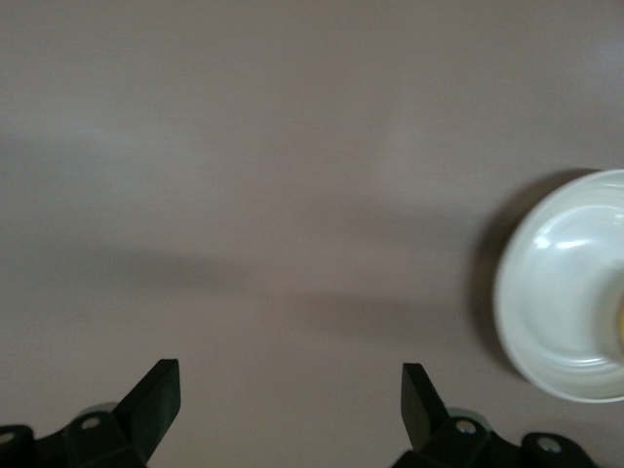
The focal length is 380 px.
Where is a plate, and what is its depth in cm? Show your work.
Pixel: (560, 275)
Opposite edges: (558, 189), (558, 395)
Size in the image = 395 − 189 = 206 px
True size ≈ 17.4 cm
Depth = focal length × true size ÷ size in the image = 380 × 17.4 ÷ 206 = 32.1 cm
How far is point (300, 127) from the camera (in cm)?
29.7
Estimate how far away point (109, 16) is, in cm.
27.6
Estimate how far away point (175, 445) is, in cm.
32.3
